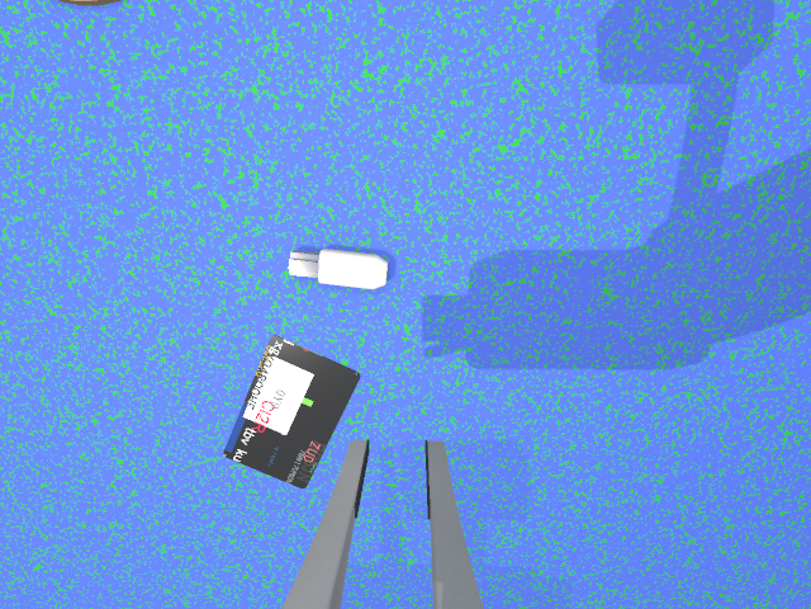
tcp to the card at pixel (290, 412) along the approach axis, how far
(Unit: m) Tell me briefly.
0.065 meters forward.
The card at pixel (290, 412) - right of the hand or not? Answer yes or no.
No
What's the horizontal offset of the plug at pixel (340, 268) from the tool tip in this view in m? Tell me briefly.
Around 0.030 meters left.
